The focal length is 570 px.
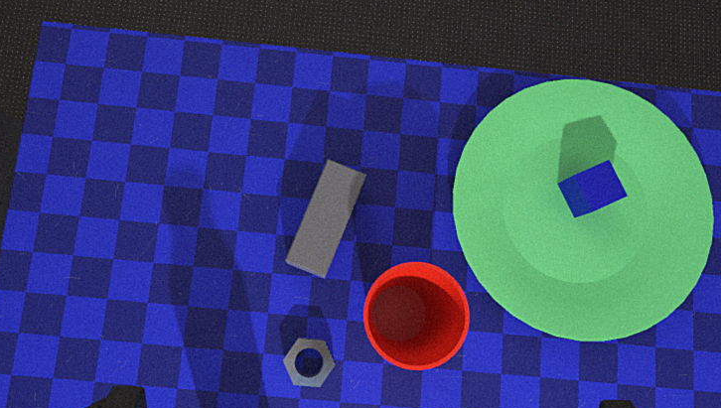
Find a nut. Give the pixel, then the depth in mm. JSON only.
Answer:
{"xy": [304, 377], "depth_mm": 477}

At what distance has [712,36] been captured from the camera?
1.400 meters

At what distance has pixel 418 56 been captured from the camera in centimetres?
133.6

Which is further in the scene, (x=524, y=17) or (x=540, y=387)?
(x=524, y=17)

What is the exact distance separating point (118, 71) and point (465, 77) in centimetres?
32.9

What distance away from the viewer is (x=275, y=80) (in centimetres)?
54.2

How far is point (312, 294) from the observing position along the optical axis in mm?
510

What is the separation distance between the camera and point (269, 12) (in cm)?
132.8

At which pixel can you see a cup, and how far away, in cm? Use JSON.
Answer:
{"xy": [416, 316], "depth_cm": 50.9}

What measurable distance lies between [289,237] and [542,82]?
287 mm

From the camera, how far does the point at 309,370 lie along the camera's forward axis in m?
0.498

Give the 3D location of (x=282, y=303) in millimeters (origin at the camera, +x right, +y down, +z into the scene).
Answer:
(-70, 89, 506)

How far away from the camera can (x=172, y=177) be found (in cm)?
51.9

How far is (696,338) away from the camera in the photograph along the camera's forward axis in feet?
1.734

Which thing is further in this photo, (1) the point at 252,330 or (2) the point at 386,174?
(2) the point at 386,174

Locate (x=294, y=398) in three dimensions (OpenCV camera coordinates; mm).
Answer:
(-58, 170, 493)

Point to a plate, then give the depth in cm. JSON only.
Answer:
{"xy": [598, 251], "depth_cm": 53.2}

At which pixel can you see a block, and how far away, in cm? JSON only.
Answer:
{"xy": [326, 218], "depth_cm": 47.7}

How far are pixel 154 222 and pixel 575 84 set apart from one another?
0.409 meters

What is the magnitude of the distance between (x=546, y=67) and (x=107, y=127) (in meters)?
1.097

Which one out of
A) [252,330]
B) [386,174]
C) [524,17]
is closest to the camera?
[252,330]
